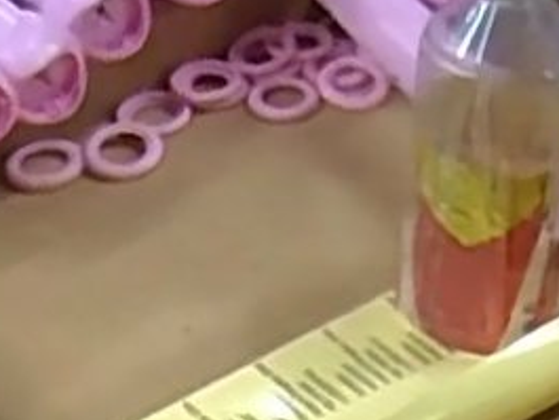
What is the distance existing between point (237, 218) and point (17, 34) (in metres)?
0.130

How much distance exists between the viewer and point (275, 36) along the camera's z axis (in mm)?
754

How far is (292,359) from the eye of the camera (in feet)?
1.882

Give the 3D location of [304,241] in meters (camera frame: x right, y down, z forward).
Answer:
(0.012, 0.015, 0.640)

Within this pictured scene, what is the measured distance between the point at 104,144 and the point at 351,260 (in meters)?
0.151

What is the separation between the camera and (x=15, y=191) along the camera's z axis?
68.4cm

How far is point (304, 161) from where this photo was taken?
27.14 inches

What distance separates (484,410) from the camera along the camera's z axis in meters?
0.537

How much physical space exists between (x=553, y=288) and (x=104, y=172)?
0.226m

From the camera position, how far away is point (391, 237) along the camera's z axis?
2.076ft

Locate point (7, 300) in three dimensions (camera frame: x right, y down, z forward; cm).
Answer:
(-11.5, 3.8, 61.4)

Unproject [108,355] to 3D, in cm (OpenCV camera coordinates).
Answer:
(-7.0, 6.0, 59.1)

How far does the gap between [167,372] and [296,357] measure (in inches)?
2.13

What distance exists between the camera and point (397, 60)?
647mm

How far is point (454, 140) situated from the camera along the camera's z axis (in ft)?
1.964

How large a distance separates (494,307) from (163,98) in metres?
0.241

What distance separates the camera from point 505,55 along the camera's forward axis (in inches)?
20.87
